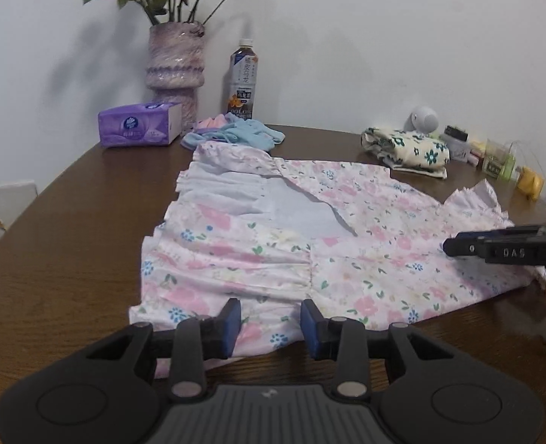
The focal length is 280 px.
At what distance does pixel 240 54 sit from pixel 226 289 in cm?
56.3

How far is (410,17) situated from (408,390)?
90.2 centimetres

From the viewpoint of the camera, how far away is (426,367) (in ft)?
0.199

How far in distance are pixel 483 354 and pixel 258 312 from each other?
17.2 cm

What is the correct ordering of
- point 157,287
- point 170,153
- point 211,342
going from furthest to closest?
point 170,153, point 157,287, point 211,342

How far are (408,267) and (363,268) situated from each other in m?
0.050

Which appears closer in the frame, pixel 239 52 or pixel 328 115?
pixel 239 52

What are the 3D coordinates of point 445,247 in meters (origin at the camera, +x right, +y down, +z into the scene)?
(0.177, 0.024, 0.250)

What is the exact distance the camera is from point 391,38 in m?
0.615

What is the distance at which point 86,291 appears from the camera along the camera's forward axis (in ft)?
0.544

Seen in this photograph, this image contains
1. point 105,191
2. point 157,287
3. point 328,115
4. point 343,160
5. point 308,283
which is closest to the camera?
point 157,287

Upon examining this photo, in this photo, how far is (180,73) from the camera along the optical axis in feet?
1.637

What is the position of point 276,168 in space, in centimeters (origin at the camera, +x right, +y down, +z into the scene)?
(0.5, -6.8, 35.7)

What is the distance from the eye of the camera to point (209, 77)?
0.617 meters

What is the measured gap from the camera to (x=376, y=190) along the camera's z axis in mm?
365

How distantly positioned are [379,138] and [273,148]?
8.68 inches

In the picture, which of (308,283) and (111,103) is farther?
(111,103)

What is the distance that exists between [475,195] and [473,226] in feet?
0.404

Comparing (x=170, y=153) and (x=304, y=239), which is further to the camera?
(x=170, y=153)

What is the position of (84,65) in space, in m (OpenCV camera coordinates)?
(-0.482, -0.416, 0.524)

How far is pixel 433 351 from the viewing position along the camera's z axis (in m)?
0.074

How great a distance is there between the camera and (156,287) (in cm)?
15.8

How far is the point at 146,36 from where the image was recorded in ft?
1.730
